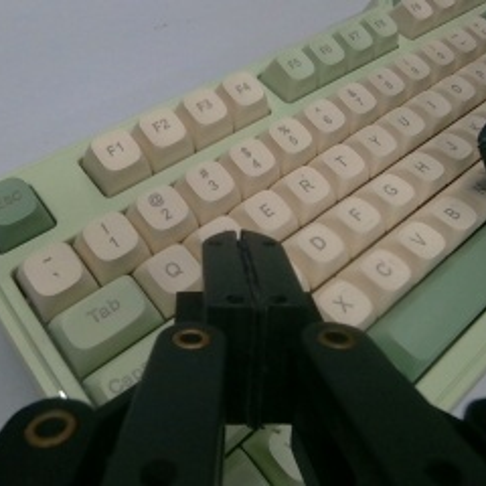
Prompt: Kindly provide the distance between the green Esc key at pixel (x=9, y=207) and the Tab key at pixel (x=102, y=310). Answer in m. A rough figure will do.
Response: From the green Esc key at pixel (x=9, y=207) to the Tab key at pixel (x=102, y=310) it is 0.04 m.

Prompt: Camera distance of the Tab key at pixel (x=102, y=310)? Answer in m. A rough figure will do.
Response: The Tab key at pixel (x=102, y=310) has a depth from the camera of 0.12 m.

